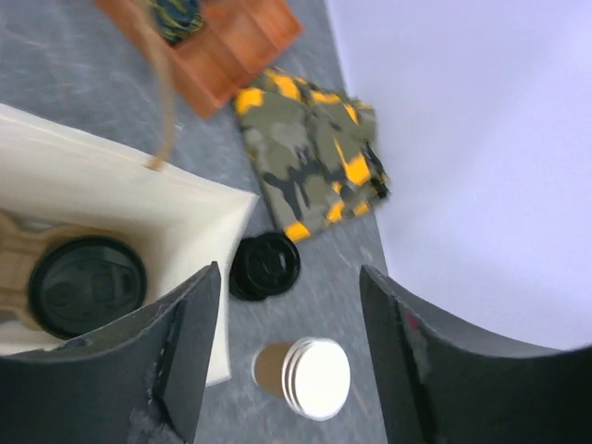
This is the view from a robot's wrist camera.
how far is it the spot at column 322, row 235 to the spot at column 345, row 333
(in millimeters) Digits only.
175

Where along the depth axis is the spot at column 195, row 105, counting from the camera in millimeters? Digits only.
512

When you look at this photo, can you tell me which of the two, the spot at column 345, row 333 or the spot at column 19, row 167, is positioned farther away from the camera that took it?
spot at column 345, row 333

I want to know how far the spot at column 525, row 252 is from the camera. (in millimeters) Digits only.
557

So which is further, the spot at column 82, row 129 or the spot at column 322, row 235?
spot at column 322, row 235

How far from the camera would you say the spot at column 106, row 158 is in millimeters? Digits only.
192

